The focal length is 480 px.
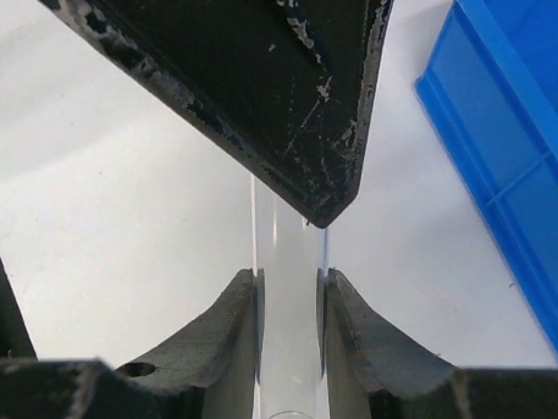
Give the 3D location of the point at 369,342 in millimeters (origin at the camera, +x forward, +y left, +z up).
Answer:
(88, -17, -25)

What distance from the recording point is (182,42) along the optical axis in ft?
0.231

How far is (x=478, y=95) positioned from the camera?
0.226 meters

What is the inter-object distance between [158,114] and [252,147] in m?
0.211

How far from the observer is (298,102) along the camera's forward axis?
0.298ft

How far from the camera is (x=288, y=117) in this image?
0.298 ft

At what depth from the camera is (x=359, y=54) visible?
0.095 metres

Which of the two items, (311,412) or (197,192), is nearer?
(311,412)

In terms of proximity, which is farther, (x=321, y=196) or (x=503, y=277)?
(x=503, y=277)

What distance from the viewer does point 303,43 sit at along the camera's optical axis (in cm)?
8.6

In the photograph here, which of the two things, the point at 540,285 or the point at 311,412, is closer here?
the point at 311,412

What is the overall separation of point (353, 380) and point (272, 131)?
0.046 metres

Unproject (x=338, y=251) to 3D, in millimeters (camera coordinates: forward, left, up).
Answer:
(255, -32, -22)

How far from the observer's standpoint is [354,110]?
0.101 meters

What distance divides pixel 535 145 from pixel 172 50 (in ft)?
0.579

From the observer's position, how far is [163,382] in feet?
0.216

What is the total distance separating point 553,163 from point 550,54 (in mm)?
134
